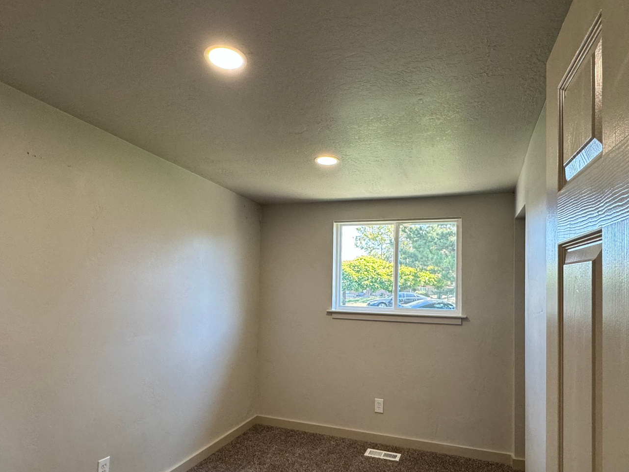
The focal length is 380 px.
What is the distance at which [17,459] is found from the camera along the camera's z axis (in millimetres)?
1615

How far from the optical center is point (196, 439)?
8.96 feet

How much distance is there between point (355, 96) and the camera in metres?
1.58

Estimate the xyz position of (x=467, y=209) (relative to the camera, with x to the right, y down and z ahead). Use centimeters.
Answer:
(130, -20, 316)

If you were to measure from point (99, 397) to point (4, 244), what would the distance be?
3.08ft

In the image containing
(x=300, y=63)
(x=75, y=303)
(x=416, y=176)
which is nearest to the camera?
(x=300, y=63)

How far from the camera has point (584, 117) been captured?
628 millimetres

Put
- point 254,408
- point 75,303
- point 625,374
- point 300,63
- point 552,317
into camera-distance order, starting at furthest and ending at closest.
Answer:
point 254,408 → point 75,303 → point 300,63 → point 552,317 → point 625,374

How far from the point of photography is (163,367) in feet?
8.11

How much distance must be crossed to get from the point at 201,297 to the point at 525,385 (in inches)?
92.4

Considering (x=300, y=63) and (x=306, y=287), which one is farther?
(x=306, y=287)

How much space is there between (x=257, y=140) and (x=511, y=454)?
2.95 meters

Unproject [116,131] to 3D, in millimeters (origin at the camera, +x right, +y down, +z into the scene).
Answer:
(-1065, -546, 2129)

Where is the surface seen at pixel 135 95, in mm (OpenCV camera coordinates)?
(-753, -579, 1681)

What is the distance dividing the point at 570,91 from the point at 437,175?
199 centimetres

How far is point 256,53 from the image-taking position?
1.32 m

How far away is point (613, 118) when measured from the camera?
51 cm

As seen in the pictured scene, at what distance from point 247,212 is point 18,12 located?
95.0 inches

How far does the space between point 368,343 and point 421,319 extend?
1.72 ft

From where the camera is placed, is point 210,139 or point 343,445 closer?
point 210,139

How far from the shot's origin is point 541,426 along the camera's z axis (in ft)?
5.15

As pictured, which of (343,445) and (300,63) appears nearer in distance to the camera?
(300,63)

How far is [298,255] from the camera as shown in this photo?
3.64 meters
